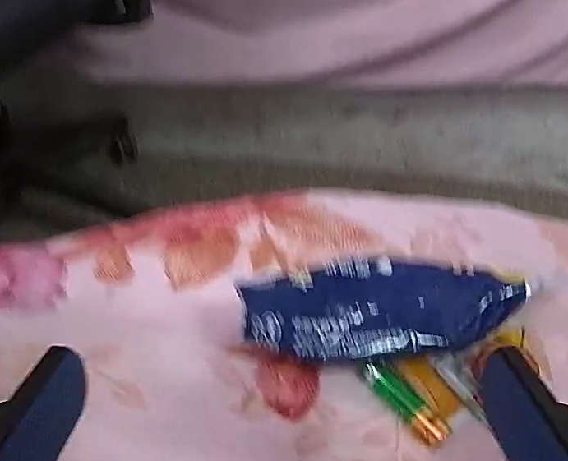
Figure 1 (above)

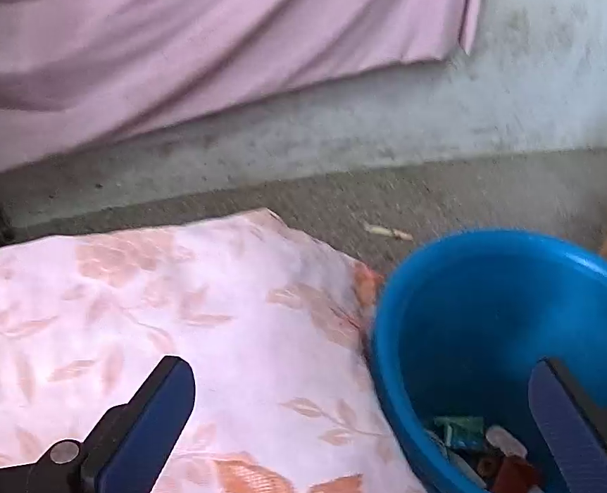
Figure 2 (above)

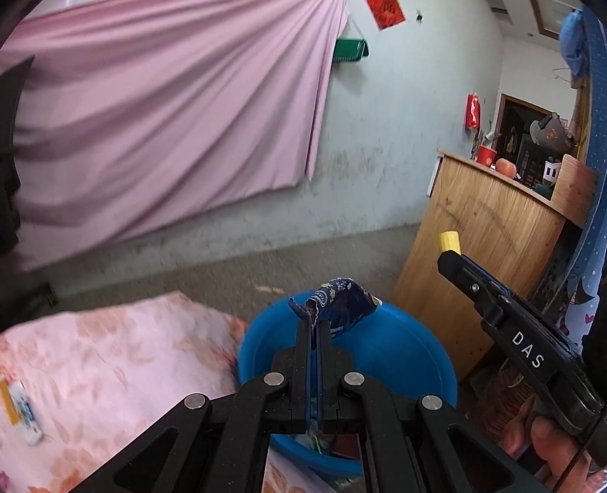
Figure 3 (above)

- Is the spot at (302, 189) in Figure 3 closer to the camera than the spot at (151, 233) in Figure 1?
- No
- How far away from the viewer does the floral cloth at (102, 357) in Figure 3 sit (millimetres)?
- 167 millimetres
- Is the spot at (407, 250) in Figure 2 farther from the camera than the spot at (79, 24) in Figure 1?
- Yes
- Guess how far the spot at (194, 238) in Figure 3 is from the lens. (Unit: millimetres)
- 1050 millimetres
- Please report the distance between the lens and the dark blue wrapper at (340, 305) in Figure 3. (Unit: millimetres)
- 138 millimetres
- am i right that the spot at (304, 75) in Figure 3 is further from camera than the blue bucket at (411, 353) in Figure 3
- Yes
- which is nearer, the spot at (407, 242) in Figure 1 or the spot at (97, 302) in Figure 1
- The spot at (97, 302) in Figure 1
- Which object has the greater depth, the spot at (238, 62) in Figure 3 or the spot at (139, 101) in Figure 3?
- The spot at (238, 62) in Figure 3
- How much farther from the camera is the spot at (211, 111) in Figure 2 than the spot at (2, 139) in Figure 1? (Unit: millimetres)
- 226 millimetres
